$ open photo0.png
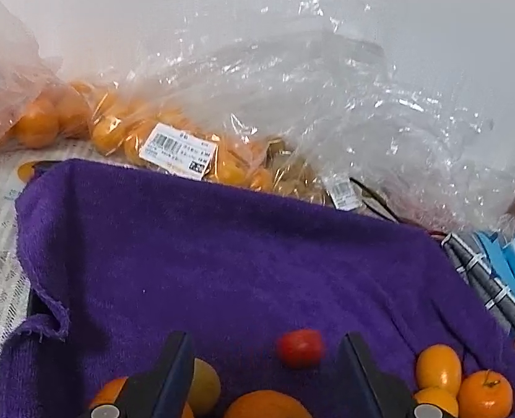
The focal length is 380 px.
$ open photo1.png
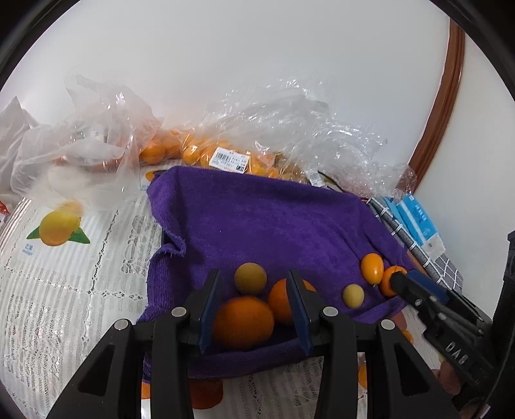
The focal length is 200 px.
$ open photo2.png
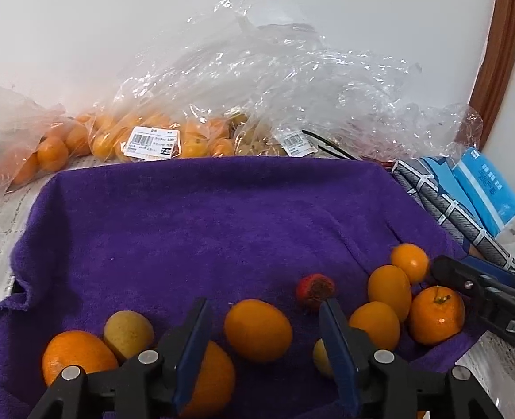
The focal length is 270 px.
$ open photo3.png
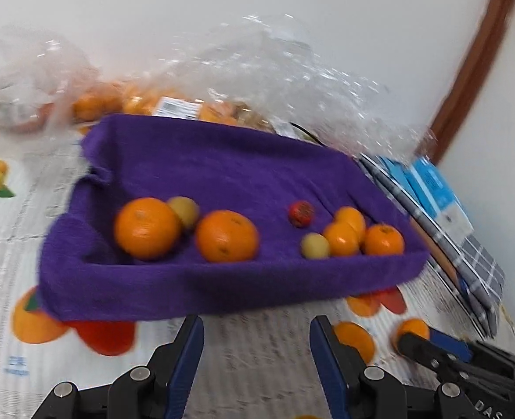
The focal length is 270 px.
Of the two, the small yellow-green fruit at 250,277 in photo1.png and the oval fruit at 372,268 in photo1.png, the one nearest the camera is the small yellow-green fruit.
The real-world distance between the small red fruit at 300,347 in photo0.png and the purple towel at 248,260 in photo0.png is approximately 0.086 metres.
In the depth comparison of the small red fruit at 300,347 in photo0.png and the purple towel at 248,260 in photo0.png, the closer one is the small red fruit.
